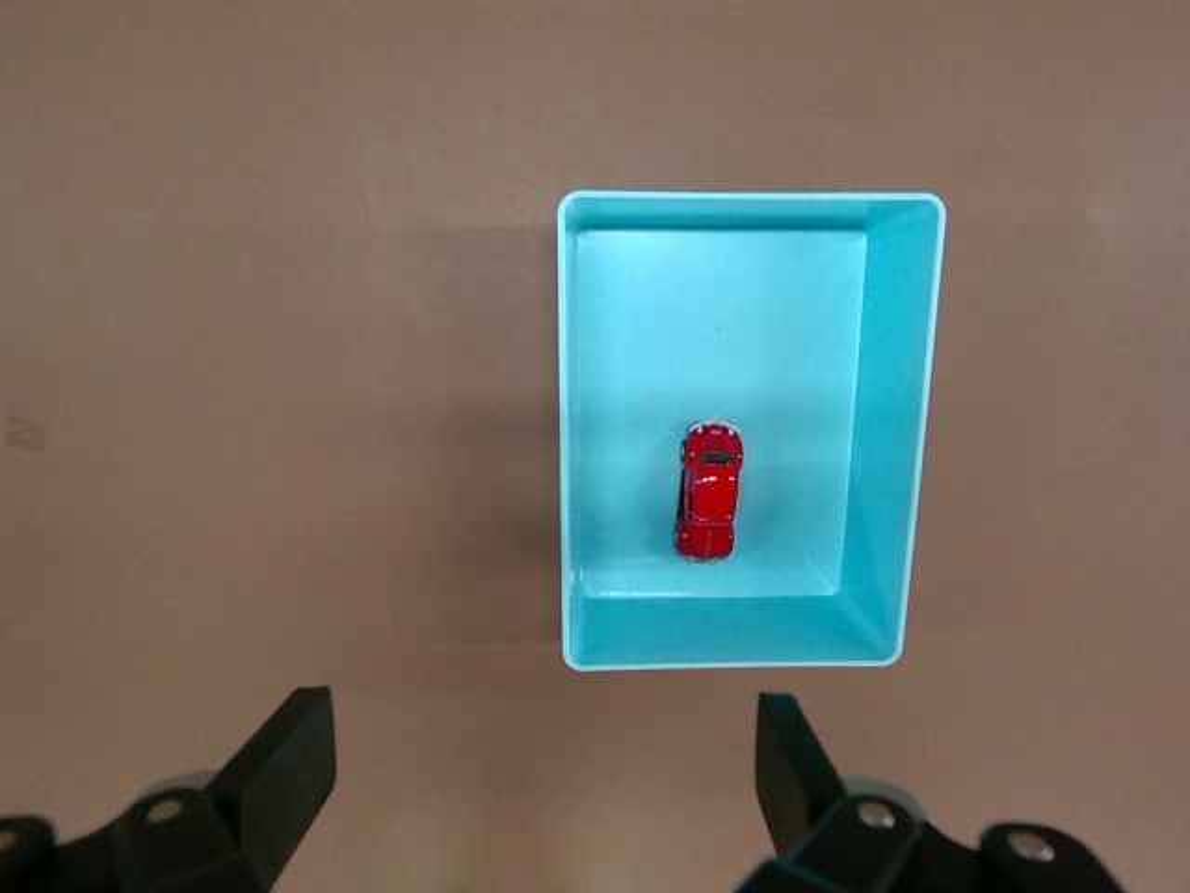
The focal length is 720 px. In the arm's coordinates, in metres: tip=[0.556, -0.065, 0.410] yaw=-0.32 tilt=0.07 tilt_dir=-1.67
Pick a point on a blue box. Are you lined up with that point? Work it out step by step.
Blue box: pixel (770, 315)
Spot straight below the gripper: (570, 453)
Error right in the picture ≈ 0.154 m
Error up in the picture ≈ 0.087 m
Picture right, in the arm's axes = (cos(yaw), sin(yaw)) = (cos(-0.32), sin(-0.32)) = (0.949, -0.315)
Picture up, in the arm's axes = (-sin(yaw), cos(yaw)) = (0.315, 0.949)
Move = error right * picture right + error up * picture up = 0.154 * (0.949, -0.315) + 0.087 * (0.315, 0.949) = (0.174, 0.034) m
New position = tip + move = (0.556, -0.065) + (0.174, 0.034) = (0.730, -0.031) m
Distance to move = sqrt(0.174^2 + 0.034^2) = 0.177 m
Lined up (within 0.02 m)? 0.177 >= 0.02, so no
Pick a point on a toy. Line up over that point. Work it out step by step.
Toy: pixel (713, 447)
Spot straight below the gripper: (570, 453)
Error right in the picture ≈ 0.106 m
Error up in the picture ≈ -0.010 m
Picture right, in the arm's axes = (cos(yaw), sin(yaw)) = (cos(-0.32), sin(-0.32)) = (0.949, -0.315)
Picture up, in the arm's axes = (-sin(yaw), cos(yaw)) = (0.315, 0.949)
Move = error right * picture right + error up * picture up = 0.106 * (0.949, -0.315) + (-0.010) * (0.315, 0.949) = (0.097, -0.043) m
New position = tip + move = (0.556, -0.065) + (0.097, -0.043) = (0.653, -0.108) m
Distance to move = sqrt(0.097^2 + (-0.043)^2) = 0.106 m
Lined up to begin with (within 0.02 m)? 0.106 >= 0.02, so no
